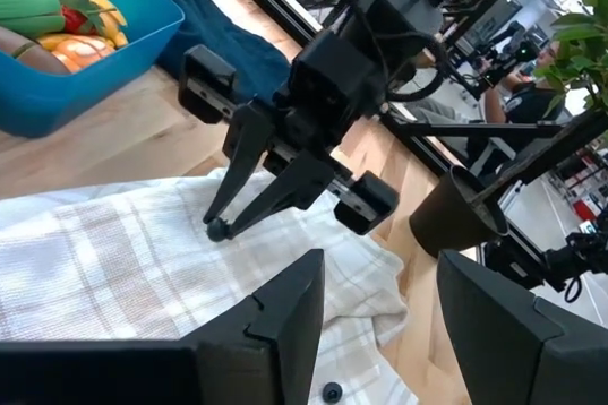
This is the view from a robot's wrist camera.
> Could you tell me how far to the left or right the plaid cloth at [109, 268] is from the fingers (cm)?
left by 15.5
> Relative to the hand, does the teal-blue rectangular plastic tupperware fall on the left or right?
left
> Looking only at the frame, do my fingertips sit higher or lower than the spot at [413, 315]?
higher
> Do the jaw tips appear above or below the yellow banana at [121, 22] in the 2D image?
below
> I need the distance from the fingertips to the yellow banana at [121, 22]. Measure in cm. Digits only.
38.2
